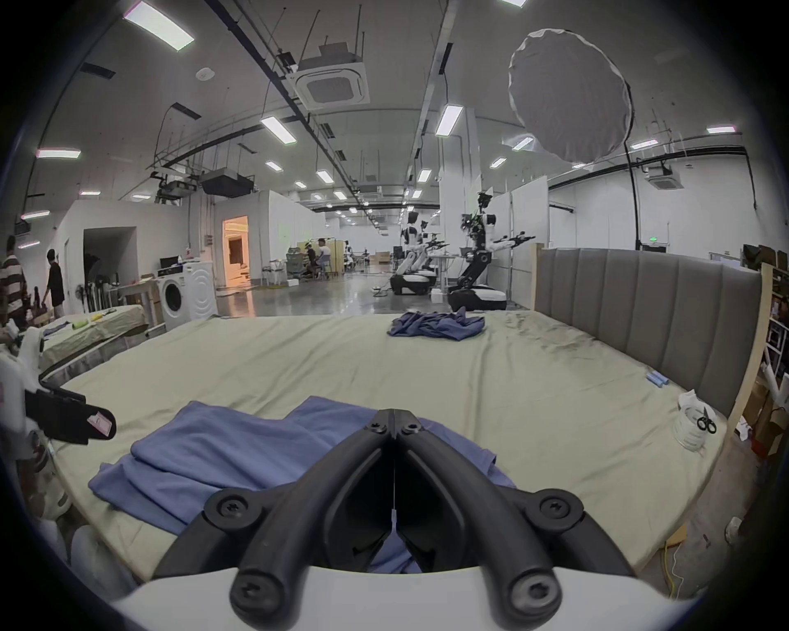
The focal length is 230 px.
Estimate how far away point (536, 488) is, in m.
0.21
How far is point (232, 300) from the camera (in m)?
4.42
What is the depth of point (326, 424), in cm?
35.2
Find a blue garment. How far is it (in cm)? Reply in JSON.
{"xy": [458, 327], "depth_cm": 78.8}
